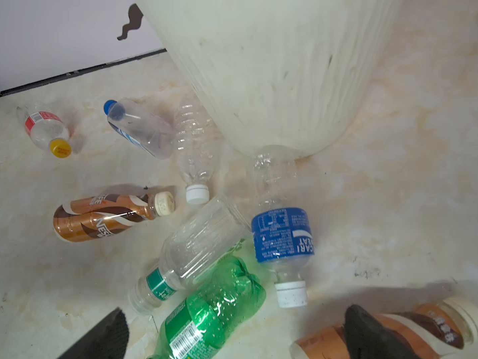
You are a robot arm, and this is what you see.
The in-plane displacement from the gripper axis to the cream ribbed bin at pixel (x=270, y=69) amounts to 2.5 centimetres right and 9.0 centimetres up.
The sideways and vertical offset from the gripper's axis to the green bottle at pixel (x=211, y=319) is 2.6 centimetres left and 12.2 centimetres down.
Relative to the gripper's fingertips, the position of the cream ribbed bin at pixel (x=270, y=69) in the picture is higher.
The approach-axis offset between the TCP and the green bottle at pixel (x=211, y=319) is 8.8 centimetres.
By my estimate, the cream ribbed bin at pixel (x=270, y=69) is 17.2 centimetres from the camera.
